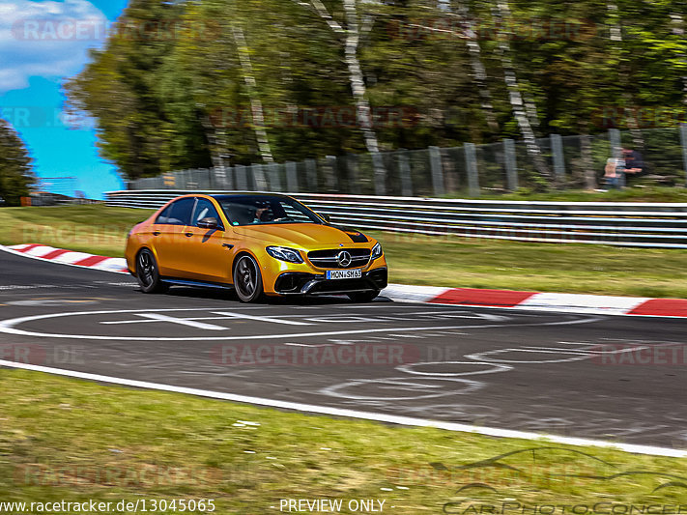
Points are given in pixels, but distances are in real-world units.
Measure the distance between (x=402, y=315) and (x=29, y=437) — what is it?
693 cm

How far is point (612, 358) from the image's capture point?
7971 millimetres

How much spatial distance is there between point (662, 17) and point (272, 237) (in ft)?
67.4

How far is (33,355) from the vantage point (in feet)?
25.7

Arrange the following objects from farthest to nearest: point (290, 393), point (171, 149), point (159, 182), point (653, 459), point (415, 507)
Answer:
point (171, 149)
point (159, 182)
point (290, 393)
point (653, 459)
point (415, 507)

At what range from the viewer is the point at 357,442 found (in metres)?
4.84

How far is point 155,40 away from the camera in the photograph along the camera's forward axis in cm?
5725

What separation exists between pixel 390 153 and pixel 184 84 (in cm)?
2628

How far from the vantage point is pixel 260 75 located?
1438 inches

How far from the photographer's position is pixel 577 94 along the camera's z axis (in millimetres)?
31809

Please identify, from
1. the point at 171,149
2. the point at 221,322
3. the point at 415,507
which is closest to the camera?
the point at 415,507

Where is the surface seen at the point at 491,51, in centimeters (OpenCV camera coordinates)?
(485, -676, 3175)

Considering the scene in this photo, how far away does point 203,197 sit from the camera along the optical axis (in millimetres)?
13892

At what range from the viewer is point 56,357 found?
7.74 m

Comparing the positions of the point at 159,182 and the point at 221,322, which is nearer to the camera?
the point at 221,322

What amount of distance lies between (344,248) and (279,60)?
23105 millimetres

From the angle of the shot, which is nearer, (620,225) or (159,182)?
(620,225)

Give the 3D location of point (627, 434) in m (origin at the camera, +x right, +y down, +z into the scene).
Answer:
(1.54, 0.96, 5.26)

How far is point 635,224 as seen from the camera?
19428 mm

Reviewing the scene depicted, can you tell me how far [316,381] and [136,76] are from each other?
54931 millimetres

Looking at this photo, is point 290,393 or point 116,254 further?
point 116,254

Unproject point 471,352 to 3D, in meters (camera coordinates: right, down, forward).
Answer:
(1.09, 0.81, 8.29)

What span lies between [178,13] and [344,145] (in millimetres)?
20387
